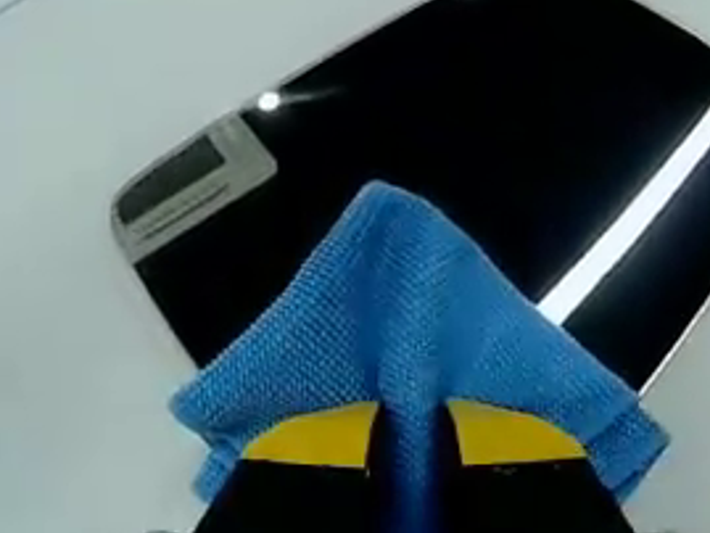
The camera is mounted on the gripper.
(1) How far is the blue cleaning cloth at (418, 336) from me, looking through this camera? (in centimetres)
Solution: 12.5 cm
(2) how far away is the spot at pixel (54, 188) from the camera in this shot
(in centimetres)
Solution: 19.7 cm
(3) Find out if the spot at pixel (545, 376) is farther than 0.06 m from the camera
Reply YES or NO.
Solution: YES
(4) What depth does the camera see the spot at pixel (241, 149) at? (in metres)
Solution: 0.187 m
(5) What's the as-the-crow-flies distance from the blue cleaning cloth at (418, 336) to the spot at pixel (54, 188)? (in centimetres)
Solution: 15.7 cm
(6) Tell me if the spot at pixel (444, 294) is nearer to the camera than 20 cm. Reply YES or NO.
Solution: YES
